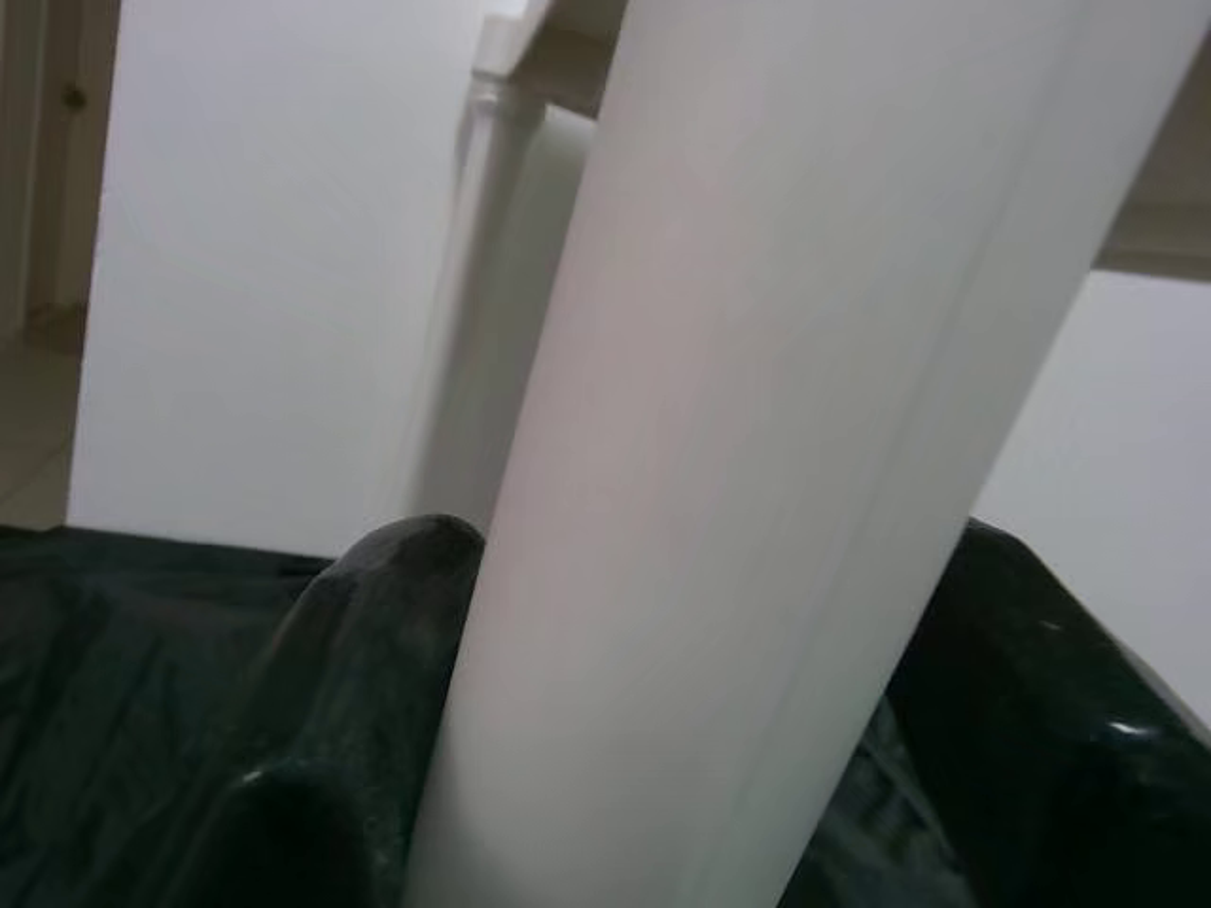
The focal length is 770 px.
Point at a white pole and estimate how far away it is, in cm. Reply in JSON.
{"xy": [846, 207], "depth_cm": 5.5}
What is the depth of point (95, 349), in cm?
50.4
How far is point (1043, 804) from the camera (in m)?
0.060
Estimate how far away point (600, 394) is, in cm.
6.1
